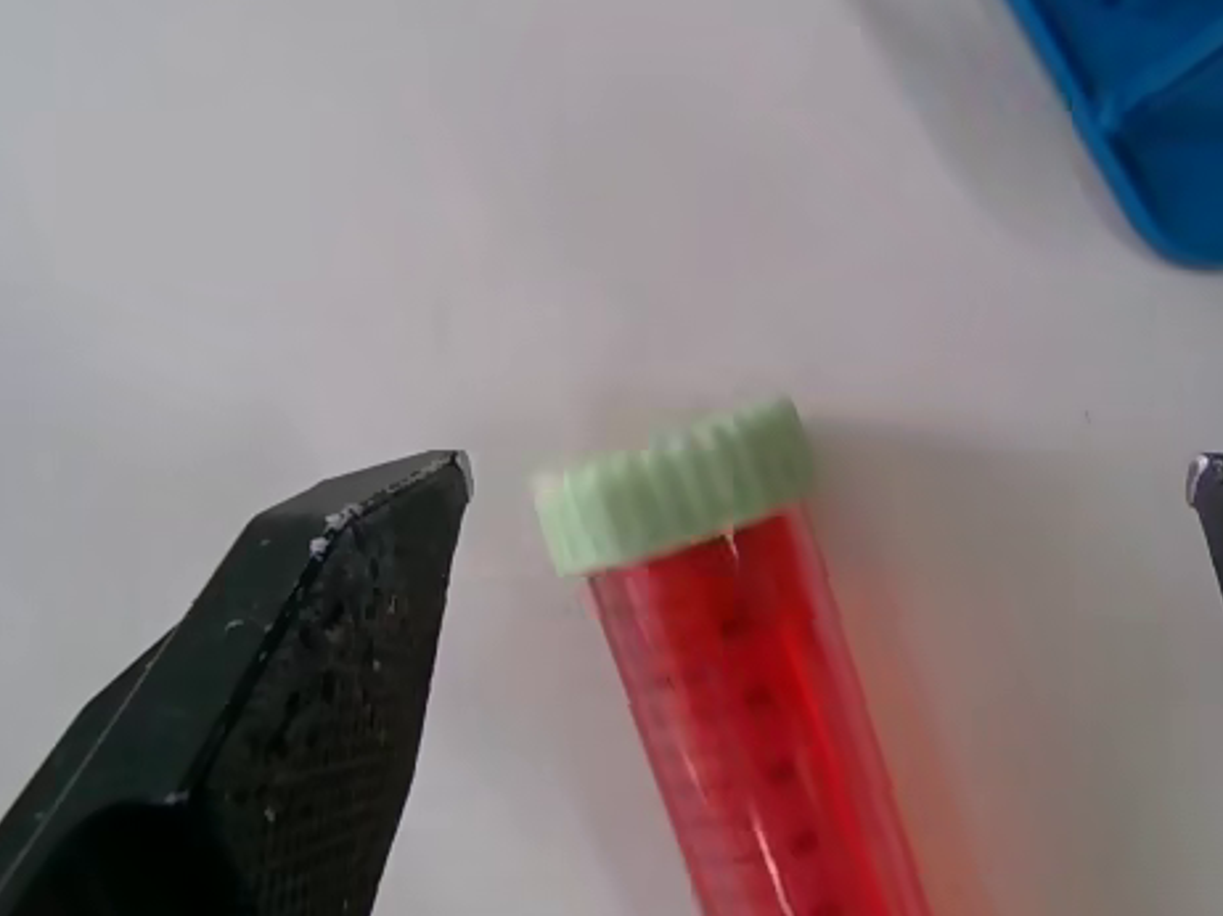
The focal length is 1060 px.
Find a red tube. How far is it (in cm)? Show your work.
Pixel: (718, 626)
Opposite edges: (678, 840), (882, 773)
Size in the image = √((882 - 678)² + (840 - 773)²) = 215 px
True size ≈ 2.7 cm
Depth = focal length · true size / size in the image = 1060 · 2.7 / 215 = 13.3 cm
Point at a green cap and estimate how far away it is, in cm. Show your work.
Pixel: (713, 475)
Opposite edges: (547, 535), (806, 444)
Size in the image = √((806 - 547)² + (535 - 444)²) = 275 px
True size ≈ 3.4 cm
Depth = focal length · true size / size in the image = 1060 · 3.4 / 275 = 13.1 cm
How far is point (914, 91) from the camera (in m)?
0.150
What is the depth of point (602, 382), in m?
0.141
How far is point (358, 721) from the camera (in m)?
0.075
